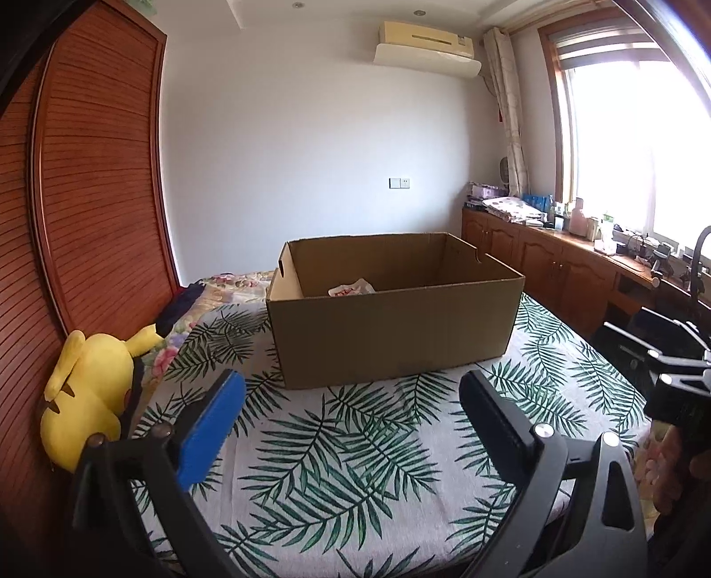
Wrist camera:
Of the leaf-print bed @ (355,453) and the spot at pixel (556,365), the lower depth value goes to the leaf-print bed @ (355,453).
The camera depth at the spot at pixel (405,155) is 192.2 centimeters.
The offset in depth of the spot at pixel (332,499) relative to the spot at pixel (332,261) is -29.9 centimeters.
